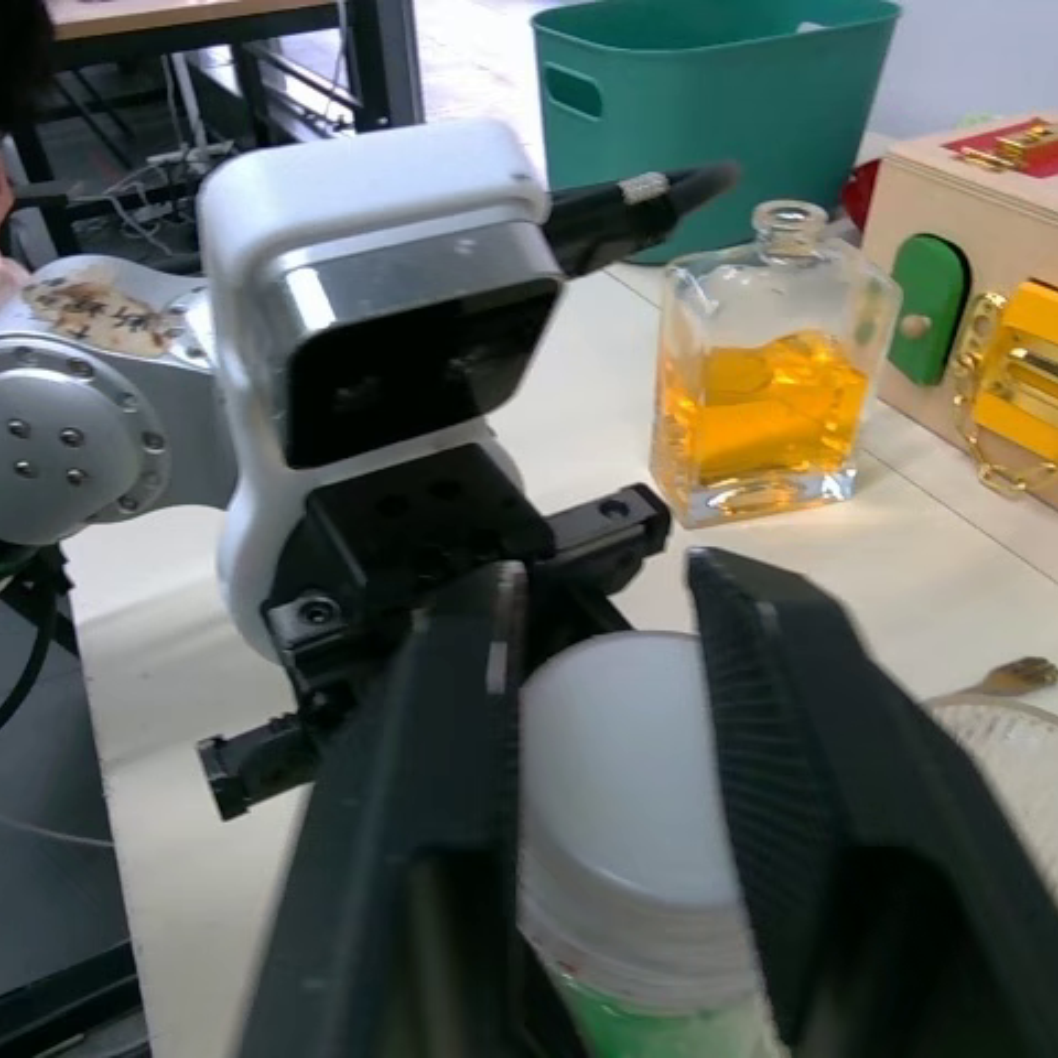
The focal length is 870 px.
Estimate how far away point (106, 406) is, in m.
0.209
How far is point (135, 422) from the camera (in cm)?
21.4
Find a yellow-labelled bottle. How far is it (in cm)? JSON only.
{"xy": [776, 325], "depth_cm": 37.2}
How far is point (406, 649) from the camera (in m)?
0.079
